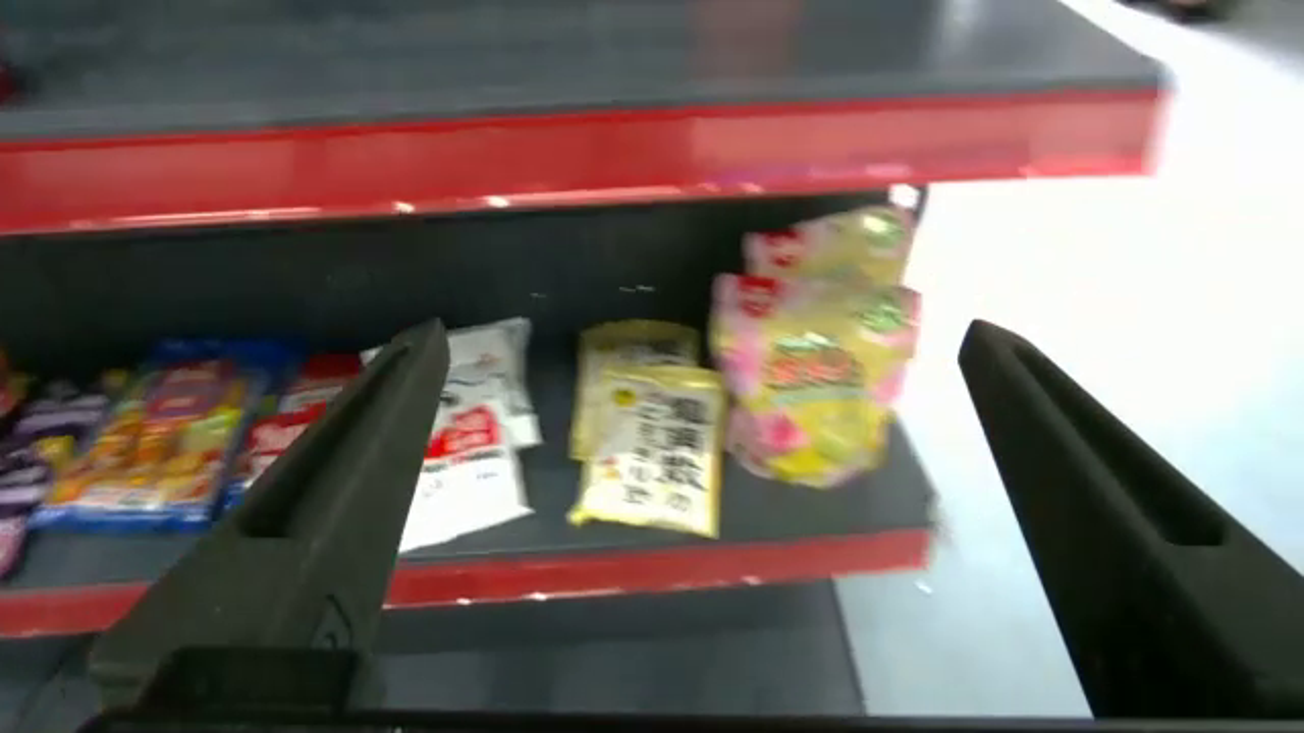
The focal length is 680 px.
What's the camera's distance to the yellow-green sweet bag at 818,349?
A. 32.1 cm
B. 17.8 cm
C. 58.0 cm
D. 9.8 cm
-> C
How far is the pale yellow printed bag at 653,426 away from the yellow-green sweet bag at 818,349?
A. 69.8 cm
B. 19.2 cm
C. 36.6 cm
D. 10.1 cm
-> B
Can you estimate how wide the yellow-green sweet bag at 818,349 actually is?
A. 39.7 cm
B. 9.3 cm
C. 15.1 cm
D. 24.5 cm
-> C
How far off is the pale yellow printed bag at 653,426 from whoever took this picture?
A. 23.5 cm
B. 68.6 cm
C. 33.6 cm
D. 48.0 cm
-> B
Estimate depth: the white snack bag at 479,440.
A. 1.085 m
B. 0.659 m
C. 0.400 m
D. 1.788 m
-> B
